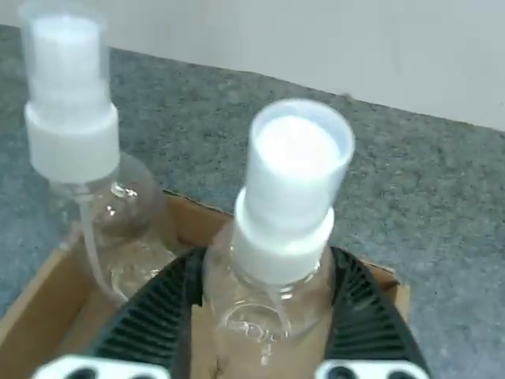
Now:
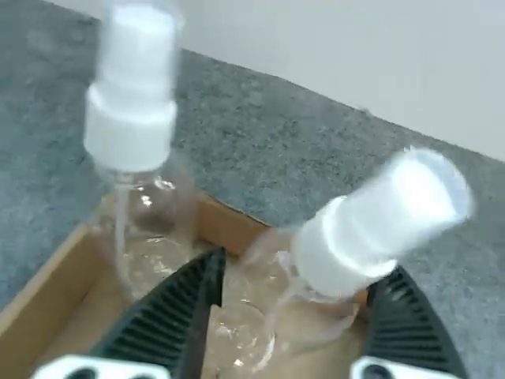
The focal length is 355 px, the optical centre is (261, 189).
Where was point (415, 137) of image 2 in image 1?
[401, 116]
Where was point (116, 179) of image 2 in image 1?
[73, 193]
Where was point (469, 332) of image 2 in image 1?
[470, 304]
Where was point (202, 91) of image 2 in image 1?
[180, 97]
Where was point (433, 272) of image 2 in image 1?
[427, 248]
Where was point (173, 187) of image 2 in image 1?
[133, 193]
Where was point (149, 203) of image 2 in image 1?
[113, 212]
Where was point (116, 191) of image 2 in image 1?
[77, 205]
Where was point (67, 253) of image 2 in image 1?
[52, 270]
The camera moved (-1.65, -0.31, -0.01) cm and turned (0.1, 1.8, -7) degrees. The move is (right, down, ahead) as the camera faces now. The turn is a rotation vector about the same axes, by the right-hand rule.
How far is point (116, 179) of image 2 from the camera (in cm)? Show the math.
Same point in image 1: (73, 193)
Lens distortion: small
Without the rotation = (73, 193) rotated by (-0.1, -1.8, 7) degrees = (59, 170)
Disparity in x = 59 − 116 = -57 px
Pixels from centre = 59 − 261 = -202 px
Depth = (focal length × move right − pixels from centre × move ahead) ÷ disparity = (355 × (-1.65) − (-202) × (-0.01)) ÷ (-57) = (-585.75 − 2.02) ÷ (-57) = -587.77 ÷ (-57) = 10.3 cm
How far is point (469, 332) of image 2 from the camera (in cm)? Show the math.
Same point in image 1: (470, 304)
Lens distortion: small
Without the rotation = (470, 304) rotated by (-0.1, -1.8, 7) degrees = (440, 326)
Disparity in x = 440 − 469 = -29 px
Pixels from centre = 440 − 261 = 179 px
Depth = (focal length × move right − pixels from centre × move ahead) ÷ disparity = (355 × (-1.65) − 179 × (-0.01)) ÷ (-29) = (-585.75 − (-1.79)) ÷ (-29) = -583.96 ÷ (-29) = 20.1 cm
